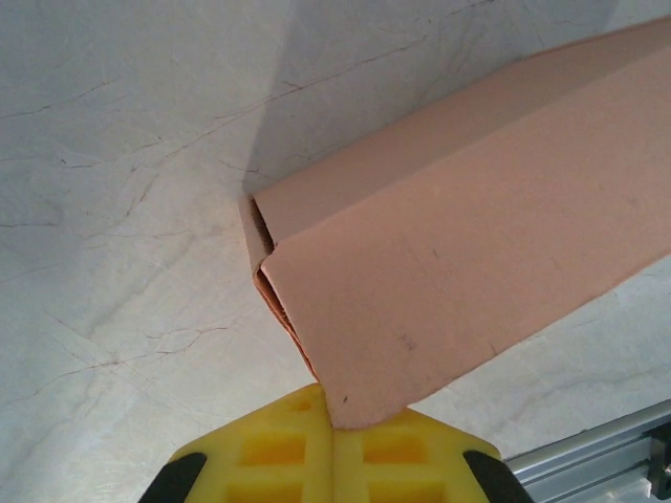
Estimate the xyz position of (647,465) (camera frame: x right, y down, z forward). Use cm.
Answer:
(25.7, 17.2, 33.0)

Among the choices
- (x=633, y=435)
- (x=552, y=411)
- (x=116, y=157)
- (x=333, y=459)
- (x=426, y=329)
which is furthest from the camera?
(x=633, y=435)

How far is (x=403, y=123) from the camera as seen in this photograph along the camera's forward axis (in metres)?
0.18

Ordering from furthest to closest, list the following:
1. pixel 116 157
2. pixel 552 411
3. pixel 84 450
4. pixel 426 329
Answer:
pixel 552 411, pixel 84 450, pixel 116 157, pixel 426 329

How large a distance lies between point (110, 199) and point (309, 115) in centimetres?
9.0

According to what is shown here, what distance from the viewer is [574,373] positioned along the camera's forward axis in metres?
0.27

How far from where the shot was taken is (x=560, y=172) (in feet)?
0.32

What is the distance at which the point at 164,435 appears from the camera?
20.6cm

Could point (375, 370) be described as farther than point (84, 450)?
No

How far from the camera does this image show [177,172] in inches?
6.73

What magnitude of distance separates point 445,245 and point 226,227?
116 millimetres

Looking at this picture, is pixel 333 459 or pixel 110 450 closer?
pixel 333 459

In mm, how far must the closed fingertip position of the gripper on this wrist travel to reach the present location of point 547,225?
64

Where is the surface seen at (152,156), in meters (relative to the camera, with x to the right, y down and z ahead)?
(-0.072, -0.039, 0.167)

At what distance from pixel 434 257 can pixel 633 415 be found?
321mm

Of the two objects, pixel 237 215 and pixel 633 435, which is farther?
pixel 633 435

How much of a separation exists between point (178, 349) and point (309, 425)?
0.14 metres

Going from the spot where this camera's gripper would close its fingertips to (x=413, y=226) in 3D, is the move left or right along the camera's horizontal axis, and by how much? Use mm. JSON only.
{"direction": "right", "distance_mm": 18}

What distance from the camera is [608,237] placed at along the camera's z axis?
92 mm

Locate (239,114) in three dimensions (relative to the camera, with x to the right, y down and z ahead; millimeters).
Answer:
(-37, -57, 170)

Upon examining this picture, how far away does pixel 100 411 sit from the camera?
0.19 metres

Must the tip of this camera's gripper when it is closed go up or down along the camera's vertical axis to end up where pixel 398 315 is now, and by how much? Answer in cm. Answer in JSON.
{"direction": "up", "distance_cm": 2.2}

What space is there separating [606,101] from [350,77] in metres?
0.10

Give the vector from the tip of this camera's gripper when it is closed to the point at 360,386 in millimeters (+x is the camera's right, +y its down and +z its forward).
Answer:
(5, -9, -13)

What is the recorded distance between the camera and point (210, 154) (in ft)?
0.56

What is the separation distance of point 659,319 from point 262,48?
12.07 inches

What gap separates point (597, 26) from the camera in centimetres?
20.1
